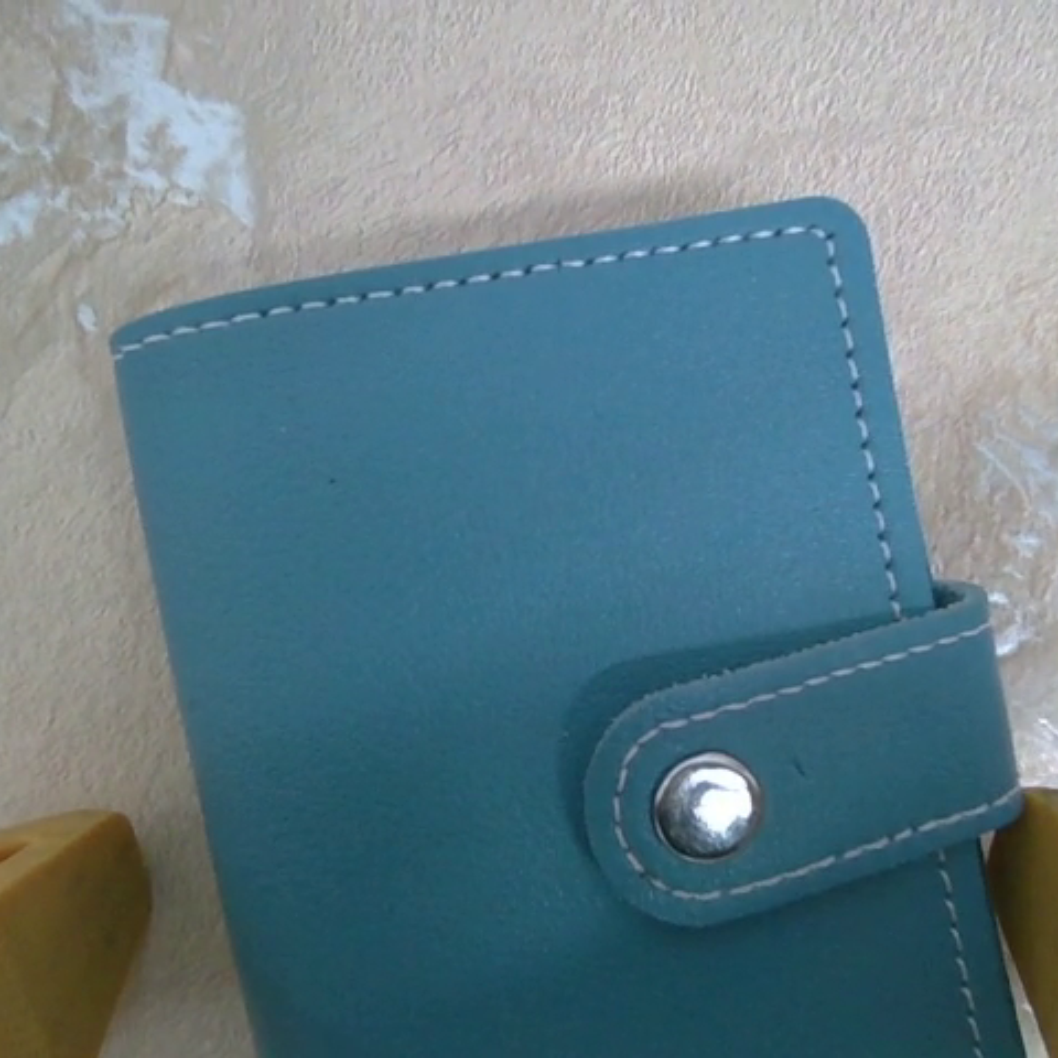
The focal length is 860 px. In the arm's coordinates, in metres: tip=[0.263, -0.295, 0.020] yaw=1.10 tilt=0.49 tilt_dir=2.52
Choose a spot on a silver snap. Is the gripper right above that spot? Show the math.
Silver snap: at (706, 805)
Where the gripper would land: (556, 836)
Gap right in the image ≈ 0.010 m
Gap up in the image ≈ 0.011 m
Image right, in the arm's axes = (cos(yaw), sin(yaw)) = (cos(1.10), sin(1.10)) = (0.454, 0.891)
Image up, in the arm's axes = (-sin(yaw), cos(yaw)) = (-0.891, 0.454)
Move = gap right × image right + gap up × image up = 0.010 × (0.454, 0.891) + 0.011 × (-0.891, 0.454) = (-0.005, 0.014) m
Target = tip + move = (0.263, -0.295) + (-0.005, 0.014) = (0.258, -0.281) m
Length of the move = √((-0.005)² + 0.014²) = 0.015 m
Lined up (within 0.02 m)? 0.015 < 0.02, so yes
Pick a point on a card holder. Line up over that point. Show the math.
Card holder: at (514, 596)
Where the gripper would land: (556, 836)
Gap right in the image ≈ -0.005 m
Gap up in the image ≈ 0.028 m
Image right, in the arm's axes = (cos(yaw), sin(yaw)) = (cos(1.10), sin(1.10)) = (0.454, 0.891)
Image up, in the arm's axes = (-sin(yaw), cos(yaw)) = (-0.891, 0.454)
Move = gap right × image right + gap up × image up = -0.005 × (0.454, 0.891) + 0.028 × (-0.891, 0.454) = (-0.027, 0.008) m
Target = tip + move = (0.263, -0.295) + (-0.027, 0.008) = (0.236, -0.287) m
Length of the move = √((-0.027)² + 0.008²) = 0.028 m
Lined up to begin with (within 0.02 m)? 0.028 ≥ 0.02, so no
